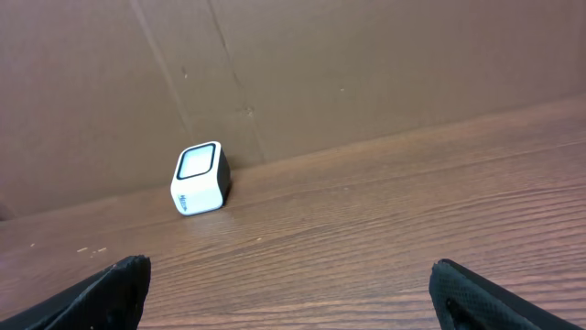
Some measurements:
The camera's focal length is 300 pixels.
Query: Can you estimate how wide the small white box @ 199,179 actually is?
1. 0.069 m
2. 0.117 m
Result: 2. 0.117 m
